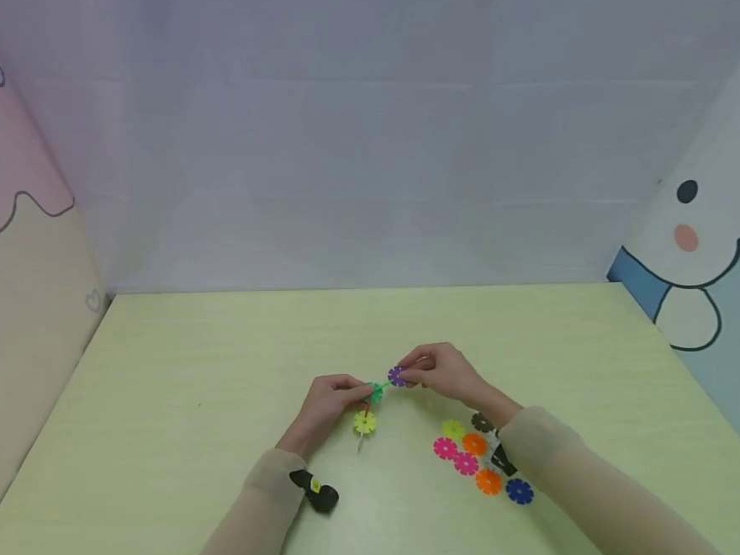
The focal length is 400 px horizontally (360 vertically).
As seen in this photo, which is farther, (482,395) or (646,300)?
(646,300)

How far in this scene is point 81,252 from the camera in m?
0.661

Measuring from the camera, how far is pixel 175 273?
0.720 metres

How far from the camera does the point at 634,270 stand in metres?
0.768

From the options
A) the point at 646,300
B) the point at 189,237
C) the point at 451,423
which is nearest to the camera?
the point at 451,423

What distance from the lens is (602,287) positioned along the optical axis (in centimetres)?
80.3

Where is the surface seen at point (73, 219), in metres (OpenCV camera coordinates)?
(-0.503, -0.110, 0.637)

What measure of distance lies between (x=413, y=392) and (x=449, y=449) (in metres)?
0.101

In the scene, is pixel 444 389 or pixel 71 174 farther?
pixel 71 174

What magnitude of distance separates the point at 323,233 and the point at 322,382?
0.872ft

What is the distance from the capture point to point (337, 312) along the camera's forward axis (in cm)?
77.2

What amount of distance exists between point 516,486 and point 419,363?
0.205 metres

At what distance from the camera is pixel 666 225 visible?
0.705 m

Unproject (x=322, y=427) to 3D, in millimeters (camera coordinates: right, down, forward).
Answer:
(-63, 219, 521)

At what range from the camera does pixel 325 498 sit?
0.489 m

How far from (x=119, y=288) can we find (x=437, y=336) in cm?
62.1

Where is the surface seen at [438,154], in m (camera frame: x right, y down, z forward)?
(0.104, -0.209, 0.636)

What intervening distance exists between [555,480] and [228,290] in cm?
60.1

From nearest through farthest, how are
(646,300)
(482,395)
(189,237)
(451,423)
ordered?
(482,395), (451,423), (189,237), (646,300)

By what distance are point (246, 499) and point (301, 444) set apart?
0.092m

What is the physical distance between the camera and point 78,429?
0.561 metres

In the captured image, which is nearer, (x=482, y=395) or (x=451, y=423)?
(x=482, y=395)

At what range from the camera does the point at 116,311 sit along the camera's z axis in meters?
0.720
